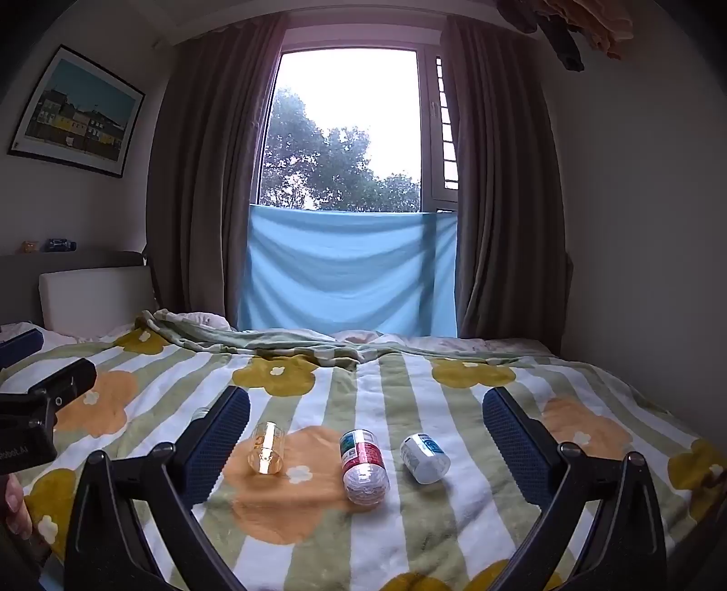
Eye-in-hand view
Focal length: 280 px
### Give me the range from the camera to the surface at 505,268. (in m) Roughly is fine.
1.15

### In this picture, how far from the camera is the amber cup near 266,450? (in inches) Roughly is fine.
16

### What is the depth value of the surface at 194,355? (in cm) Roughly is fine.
79

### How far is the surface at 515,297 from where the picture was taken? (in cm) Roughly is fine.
117

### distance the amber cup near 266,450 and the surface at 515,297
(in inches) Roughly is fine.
47

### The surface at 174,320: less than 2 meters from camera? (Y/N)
Y

